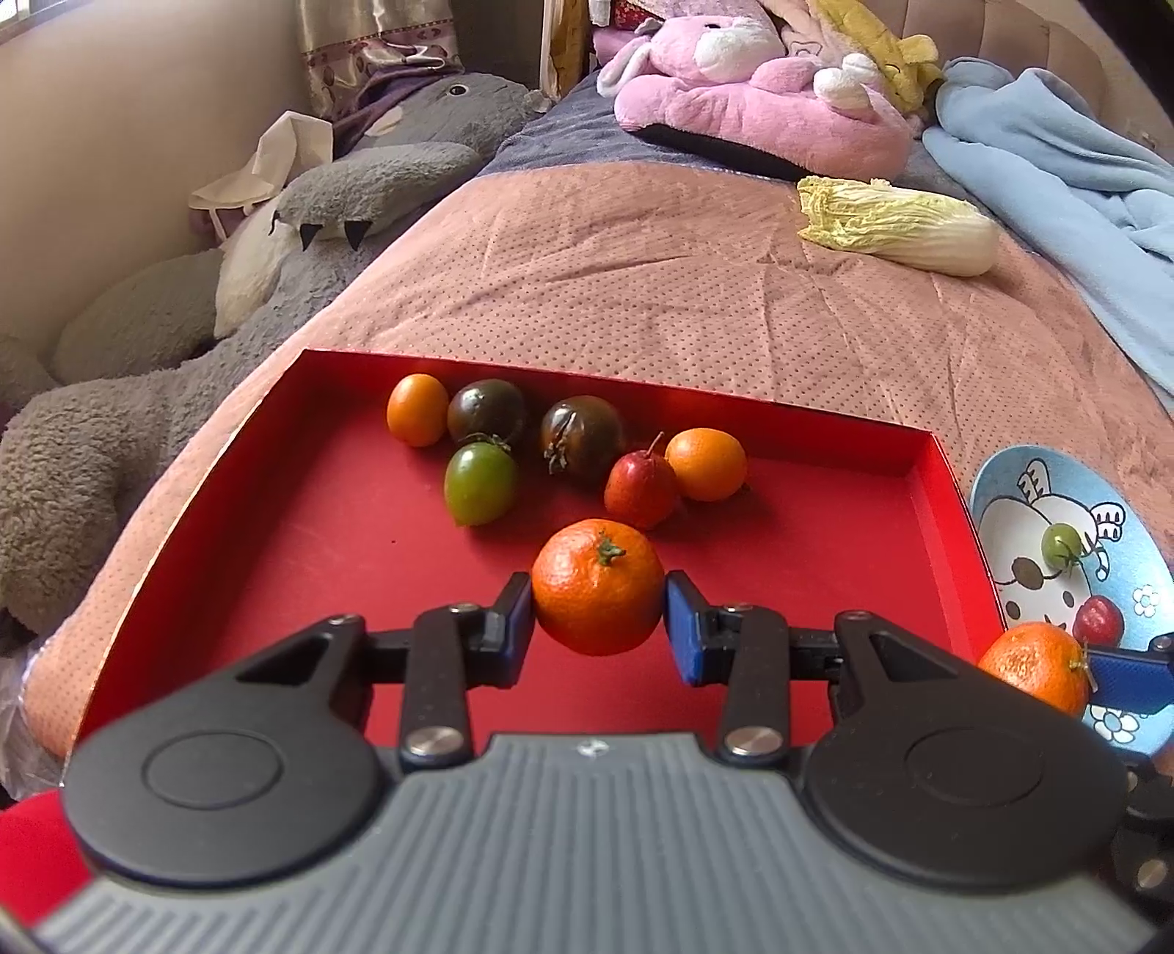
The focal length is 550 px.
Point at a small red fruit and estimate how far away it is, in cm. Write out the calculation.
Pixel: (642, 494)
Edges: (607, 509), (672, 470)
Size in the image = √((672 − 607)² + (509 − 470)²) = 76 px
True size ≈ 3.1 cm
Distance from the camera = focal length × true size / size in the image = 550 × 3.1 / 76 = 22.4 cm
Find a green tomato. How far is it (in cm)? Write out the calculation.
Pixel: (483, 475)
Edges: (480, 442), (480, 525)
Size in the image = 525 − 442 = 83 px
True size ≈ 3.3 cm
Distance from the camera = focal length × true size / size in the image = 550 × 3.3 / 83 = 21.9 cm
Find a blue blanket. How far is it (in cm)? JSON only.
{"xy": [988, 133], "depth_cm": 64.9}
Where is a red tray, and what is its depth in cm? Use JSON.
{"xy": [315, 518], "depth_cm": 21.7}
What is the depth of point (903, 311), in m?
0.37
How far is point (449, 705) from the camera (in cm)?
6.8
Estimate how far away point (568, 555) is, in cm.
14.0
